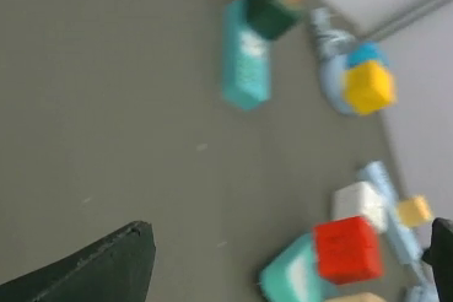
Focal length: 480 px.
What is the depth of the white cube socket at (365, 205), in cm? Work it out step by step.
Actual size ≈ 7.5 cm
Edge pixels: (333, 196), (385, 211)
Size in the image = √((385 − 333)² + (211 − 196)²) = 54 px
Depth = focal length × actual size ÷ size in the image = 480 × 7.5 ÷ 54 = 66.7 cm
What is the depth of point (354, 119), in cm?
85.3
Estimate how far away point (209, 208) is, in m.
0.49
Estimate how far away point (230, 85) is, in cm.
57.4
